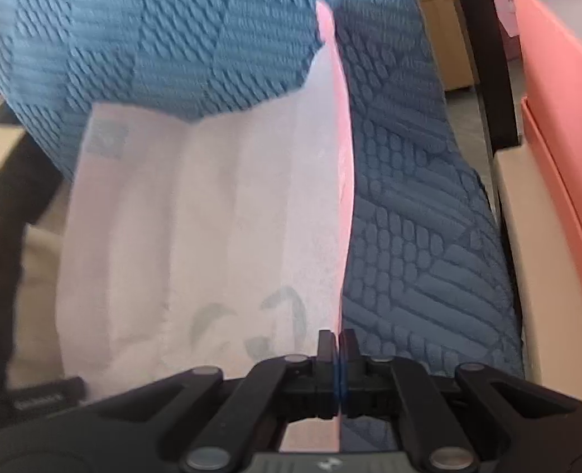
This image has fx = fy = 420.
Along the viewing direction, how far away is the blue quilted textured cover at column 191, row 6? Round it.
It's 25 centimetres away.

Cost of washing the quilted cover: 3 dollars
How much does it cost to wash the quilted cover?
Washing the quilted cover costs 3 dollars.

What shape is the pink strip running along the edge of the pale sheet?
It is long, narrow and slightly curved.

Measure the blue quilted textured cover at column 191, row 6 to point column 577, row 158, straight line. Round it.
About 25 centimetres, straight-line.

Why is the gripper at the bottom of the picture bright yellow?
It isn't yellow; it's black.

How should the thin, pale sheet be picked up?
Pinch it gently by an edge and lift slowly so it doesn't crumple or tear.

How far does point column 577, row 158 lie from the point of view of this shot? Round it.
The camera is 16 centimetres from point column 577, row 158.

